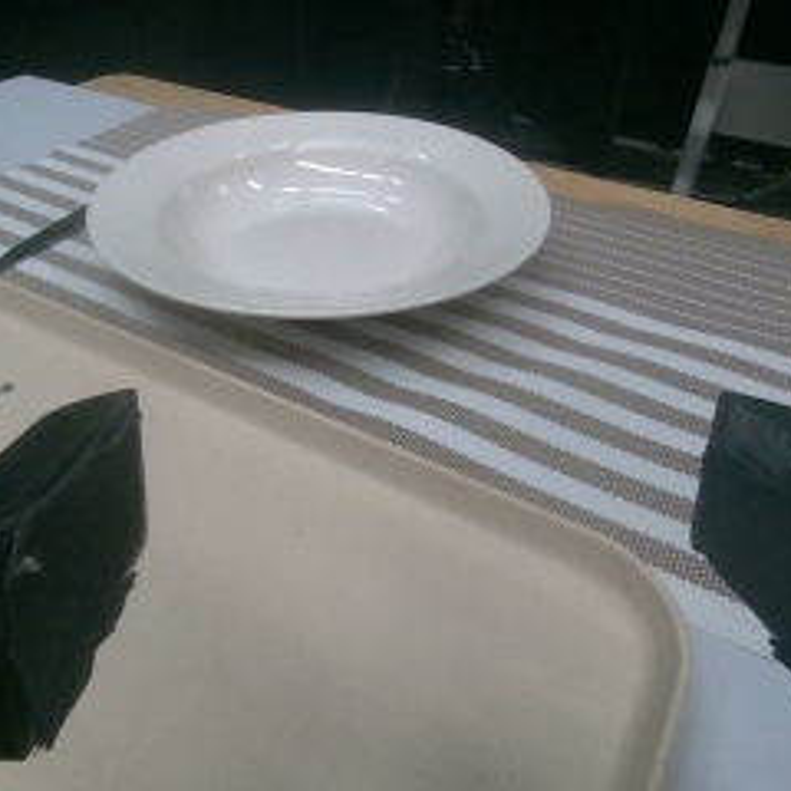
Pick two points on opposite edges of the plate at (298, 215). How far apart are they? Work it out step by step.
True span ≈ 20.5 cm
Edges: (90, 215), (548, 215)
Apparent span = 548 - 90 = 458 px
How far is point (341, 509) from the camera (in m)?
0.232
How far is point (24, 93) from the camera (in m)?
0.555
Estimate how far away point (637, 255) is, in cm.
36.3
